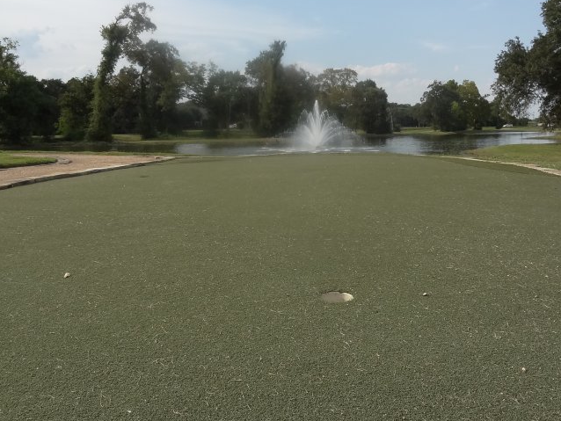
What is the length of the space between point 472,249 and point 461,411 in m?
2.87

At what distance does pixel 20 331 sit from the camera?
304cm

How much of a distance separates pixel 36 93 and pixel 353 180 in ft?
135

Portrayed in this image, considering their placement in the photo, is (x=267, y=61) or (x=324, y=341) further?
(x=267, y=61)

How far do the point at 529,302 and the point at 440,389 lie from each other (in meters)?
1.46

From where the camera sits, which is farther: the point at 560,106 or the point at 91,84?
the point at 91,84

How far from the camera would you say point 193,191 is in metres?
9.24

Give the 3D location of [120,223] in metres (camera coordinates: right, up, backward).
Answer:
(-2.13, -0.18, -6.25)

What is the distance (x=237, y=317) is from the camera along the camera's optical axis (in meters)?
3.16

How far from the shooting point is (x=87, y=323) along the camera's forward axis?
314 centimetres

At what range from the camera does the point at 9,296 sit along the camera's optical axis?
3674 millimetres

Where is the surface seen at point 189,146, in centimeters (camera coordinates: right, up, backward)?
(-775, 549, -3973)

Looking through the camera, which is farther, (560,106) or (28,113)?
(28,113)

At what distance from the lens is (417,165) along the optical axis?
13.5 metres

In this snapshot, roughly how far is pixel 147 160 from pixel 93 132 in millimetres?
32130

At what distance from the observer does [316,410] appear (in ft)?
7.08

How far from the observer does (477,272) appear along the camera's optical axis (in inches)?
158

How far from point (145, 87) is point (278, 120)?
53.9ft

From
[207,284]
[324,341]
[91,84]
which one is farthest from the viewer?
[91,84]

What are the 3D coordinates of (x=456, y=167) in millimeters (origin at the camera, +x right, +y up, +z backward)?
(5044, 1233, -13055)

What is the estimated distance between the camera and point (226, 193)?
8745 mm

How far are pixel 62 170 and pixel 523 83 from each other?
29101mm

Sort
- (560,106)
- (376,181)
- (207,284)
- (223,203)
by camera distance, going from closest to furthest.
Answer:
(207,284) < (223,203) < (376,181) < (560,106)
